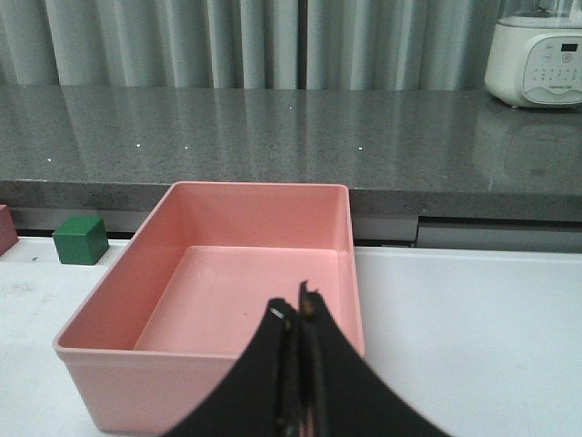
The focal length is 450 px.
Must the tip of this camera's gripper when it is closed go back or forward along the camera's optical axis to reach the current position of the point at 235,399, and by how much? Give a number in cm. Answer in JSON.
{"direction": "back", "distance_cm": 4.5}

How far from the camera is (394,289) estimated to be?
56.5 centimetres

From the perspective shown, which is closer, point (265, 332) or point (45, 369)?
point (265, 332)

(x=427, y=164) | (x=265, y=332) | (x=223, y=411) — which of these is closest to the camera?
(x=223, y=411)

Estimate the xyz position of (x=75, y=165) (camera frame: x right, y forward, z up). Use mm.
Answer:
(-327, 696, 66)

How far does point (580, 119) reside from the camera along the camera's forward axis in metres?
0.915

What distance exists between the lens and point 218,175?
0.662 metres

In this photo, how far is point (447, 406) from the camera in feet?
1.354

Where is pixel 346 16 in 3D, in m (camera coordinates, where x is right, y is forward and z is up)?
(0.144, 1.118, 0.473)

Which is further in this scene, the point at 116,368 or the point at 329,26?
the point at 329,26

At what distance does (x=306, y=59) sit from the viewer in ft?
3.813

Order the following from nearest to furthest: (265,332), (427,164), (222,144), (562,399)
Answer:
(265,332), (562,399), (427,164), (222,144)

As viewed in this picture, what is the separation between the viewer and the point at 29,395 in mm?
429

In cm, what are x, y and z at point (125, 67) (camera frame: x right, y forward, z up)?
(-43.2, 120.4, 37.3)

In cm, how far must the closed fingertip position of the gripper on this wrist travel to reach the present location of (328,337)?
2.7

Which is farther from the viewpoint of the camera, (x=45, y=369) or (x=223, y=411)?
(x=45, y=369)

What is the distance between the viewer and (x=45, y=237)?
0.700m

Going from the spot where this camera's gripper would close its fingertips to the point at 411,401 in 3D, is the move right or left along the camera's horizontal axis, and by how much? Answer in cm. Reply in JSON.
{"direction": "right", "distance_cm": 11.1}

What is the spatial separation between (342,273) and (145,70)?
3.059ft

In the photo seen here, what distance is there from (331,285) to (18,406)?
35.0 centimetres

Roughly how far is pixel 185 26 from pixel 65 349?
993 mm

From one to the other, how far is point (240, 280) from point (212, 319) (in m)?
0.076

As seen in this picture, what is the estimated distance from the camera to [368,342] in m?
0.484

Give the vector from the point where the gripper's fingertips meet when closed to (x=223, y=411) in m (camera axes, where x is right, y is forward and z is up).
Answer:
(-0.013, -0.049, 0.001)

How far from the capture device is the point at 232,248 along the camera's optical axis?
0.644 m

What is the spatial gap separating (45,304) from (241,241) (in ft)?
0.840

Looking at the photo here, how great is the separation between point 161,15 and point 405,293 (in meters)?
0.970
